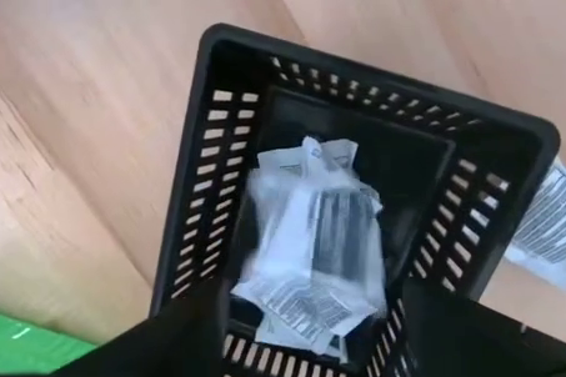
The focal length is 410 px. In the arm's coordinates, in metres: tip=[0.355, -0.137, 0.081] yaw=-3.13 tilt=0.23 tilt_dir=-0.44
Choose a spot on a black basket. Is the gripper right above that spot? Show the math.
Black basket: pixel (349, 236)
Spot straight below the gripper: (339, 235)
Gap right in the image ~ 0.004 m
Gap up in the image ~ -0.001 m
Image right, in the arm's axes = (cos(yaw), sin(yaw)) = (cos(-3.13), sin(-3.13)) = (-1.000, -0.012)
Image up, in the arm's axes = (-sin(yaw), cos(yaw)) = (0.012, -1.000)
Move = gap right * image right + gap up * image up = 0.004 * (-1.000, -0.012) + (-0.001) * (0.012, -1.000) = (-0.004, 0.001) m
Target = tip + move = (0.355, -0.137) + (-0.004, 0.001) = (0.351, -0.136) m
Distance to move = sqrt((-0.004)**2 + 0.001**2) = 0.004 m
Lined up (within 0.02 m)? 0.004 < 0.02, so yes
